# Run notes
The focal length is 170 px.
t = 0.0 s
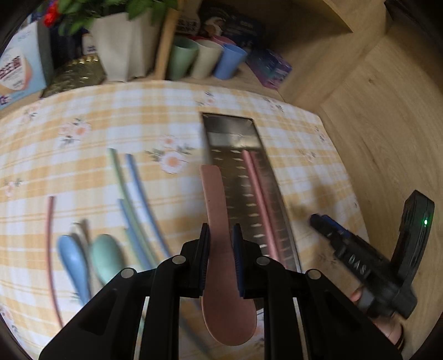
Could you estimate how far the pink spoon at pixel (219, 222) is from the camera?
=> 12.8cm.
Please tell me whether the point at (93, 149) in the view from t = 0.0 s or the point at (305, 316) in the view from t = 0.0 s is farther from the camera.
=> The point at (93, 149) in the view from t = 0.0 s.
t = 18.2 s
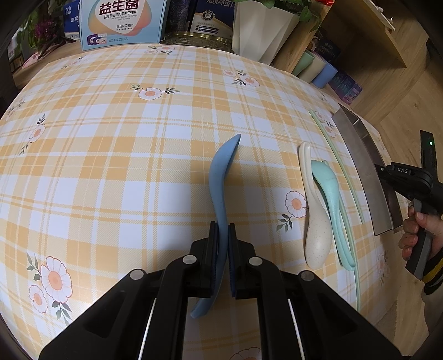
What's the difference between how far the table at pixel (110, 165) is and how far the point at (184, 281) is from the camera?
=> 6.1cm.
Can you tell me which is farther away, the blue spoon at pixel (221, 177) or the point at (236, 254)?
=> The blue spoon at pixel (221, 177).
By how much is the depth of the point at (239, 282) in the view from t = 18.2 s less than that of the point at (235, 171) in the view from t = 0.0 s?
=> 20.0cm.
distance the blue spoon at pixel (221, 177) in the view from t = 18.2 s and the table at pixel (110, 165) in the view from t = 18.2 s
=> 10.0cm.
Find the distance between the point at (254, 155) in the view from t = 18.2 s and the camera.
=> 17.7cm.
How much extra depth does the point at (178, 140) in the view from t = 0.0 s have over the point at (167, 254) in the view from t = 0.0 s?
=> 7.5cm.
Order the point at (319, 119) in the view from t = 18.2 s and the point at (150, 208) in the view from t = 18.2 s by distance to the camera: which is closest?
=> The point at (150, 208) in the view from t = 18.2 s.
